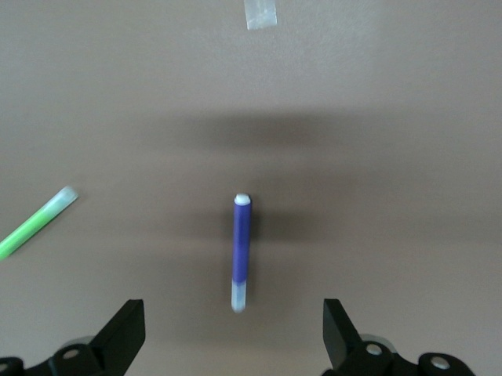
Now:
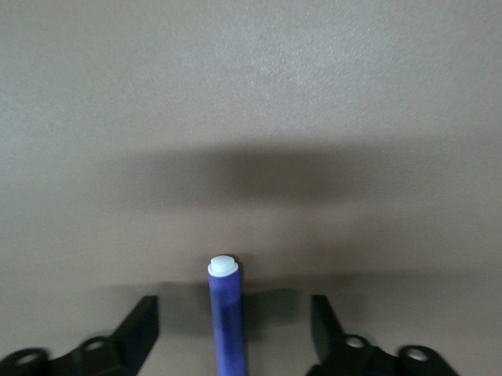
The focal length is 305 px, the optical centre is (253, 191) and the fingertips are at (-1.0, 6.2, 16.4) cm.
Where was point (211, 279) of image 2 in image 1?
[235, 206]
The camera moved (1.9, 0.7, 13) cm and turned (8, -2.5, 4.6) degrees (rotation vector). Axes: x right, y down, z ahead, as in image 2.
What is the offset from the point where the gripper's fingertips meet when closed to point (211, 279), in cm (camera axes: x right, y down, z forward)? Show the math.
Same point in image 1: (235, 206)
Lens distortion: small
Corrected for the turn = (235, 206) rotated by (-8, 2.5, -4.6) degrees = (251, 250)
Shift in x = 251 - 211 = 40 px
Pixels from centre = 251 - 253 = -2 px
Depth = (focal length * move right - pixels from centre * move ahead) / shift = (305 * 1.9 - (-2) * 13) / 40 = (579.5 - (-26)) / 40 = 605.5 / 40 = 15.1 cm
Right of the camera = (x - centre x) * depth / focal length = (211 - 253) * 15.1 / 305 = -2.1 cm
Down from the camera = (y - centre y) * depth / focal length = (279 - 191) * 15.1 / 305 = 4.4 cm
Offset = (right, down, depth) - fingertips = (-2.1, 4.4, 15.1) - (-1.0, 6.2, 16.4) = (-1.1, -1.8, -1.3) cm
Between the fingers? no
